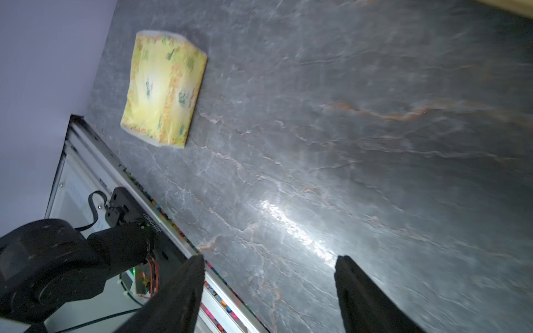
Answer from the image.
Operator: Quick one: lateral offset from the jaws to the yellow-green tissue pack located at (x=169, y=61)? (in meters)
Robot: It's 0.122 meters left.
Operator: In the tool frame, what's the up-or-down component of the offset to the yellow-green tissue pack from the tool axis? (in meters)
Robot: Roughly 0.089 meters up.
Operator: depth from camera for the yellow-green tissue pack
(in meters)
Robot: About 0.222 meters.
